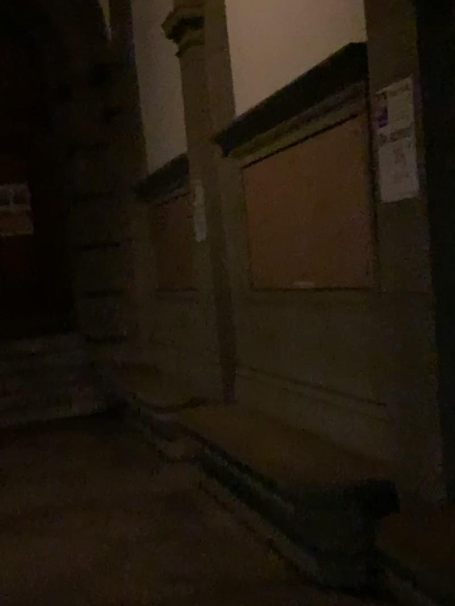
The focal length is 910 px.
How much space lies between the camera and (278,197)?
4960 millimetres

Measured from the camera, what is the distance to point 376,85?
139 inches

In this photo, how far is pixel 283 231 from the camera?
4.98m

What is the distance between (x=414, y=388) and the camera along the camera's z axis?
12.1ft

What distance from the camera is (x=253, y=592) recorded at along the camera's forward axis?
3875mm

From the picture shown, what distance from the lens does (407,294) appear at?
3701 millimetres

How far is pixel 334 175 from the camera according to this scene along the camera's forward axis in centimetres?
449
